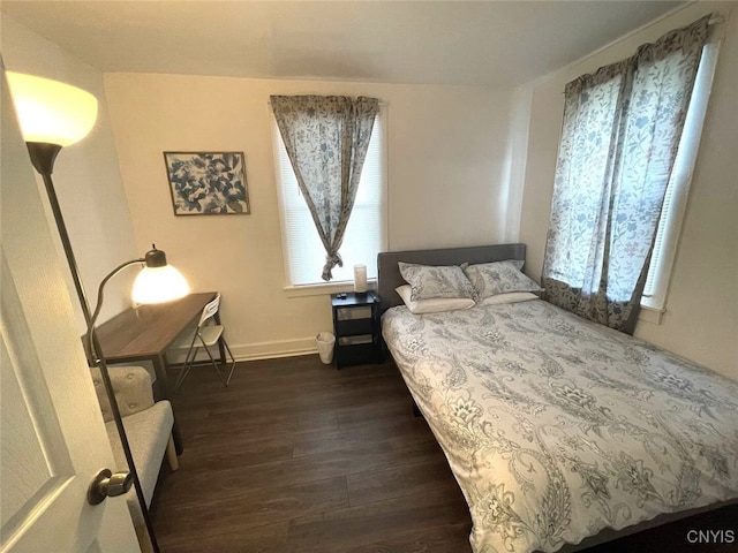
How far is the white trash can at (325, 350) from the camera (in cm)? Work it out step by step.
Edges: (323, 331), (330, 364)
Real size ≈ 31.3 cm
Size in the image = √((330 - 323)² + (364 - 331)²) = 34 px
Focal length ≈ 300 px
Depth = focal length · real size / size in the image = 300 · 31.3 / 34 = 276.2 cm
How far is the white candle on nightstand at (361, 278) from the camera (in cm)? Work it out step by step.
Edges: (360, 264), (361, 292)
Real size ≈ 27.2 cm
Size in the image = √((361 - 360)² + (292 - 264)²) = 28 px
Depth = focal length · real size / size in the image = 300 · 27.2 / 28 = 291.4 cm
